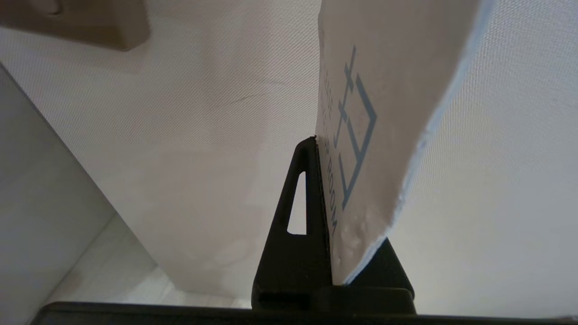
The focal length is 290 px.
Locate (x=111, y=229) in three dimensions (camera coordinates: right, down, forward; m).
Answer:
(-0.549, 0.206, 0.900)

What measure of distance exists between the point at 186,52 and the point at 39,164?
2.095 feet

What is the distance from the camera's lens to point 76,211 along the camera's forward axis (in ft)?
2.495

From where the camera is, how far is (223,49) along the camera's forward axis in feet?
0.573

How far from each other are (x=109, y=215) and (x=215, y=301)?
0.446m

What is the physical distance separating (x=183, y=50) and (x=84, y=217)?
0.821 metres

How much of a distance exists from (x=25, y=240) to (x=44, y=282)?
17.9cm

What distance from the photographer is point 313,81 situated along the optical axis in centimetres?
18.1

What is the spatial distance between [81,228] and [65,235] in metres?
0.048

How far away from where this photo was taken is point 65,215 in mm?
726

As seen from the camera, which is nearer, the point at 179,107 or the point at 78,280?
the point at 179,107

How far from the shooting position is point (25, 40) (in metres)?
0.190

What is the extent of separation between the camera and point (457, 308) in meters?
0.522

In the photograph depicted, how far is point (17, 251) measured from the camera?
2.083ft

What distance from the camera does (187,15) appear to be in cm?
16.2

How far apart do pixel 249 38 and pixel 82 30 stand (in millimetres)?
89

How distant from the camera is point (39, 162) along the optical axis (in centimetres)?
61.0

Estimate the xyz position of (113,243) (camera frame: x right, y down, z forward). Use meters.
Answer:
(-0.529, 0.243, 0.876)

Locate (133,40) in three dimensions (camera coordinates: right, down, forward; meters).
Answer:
(-0.088, -0.070, 0.166)
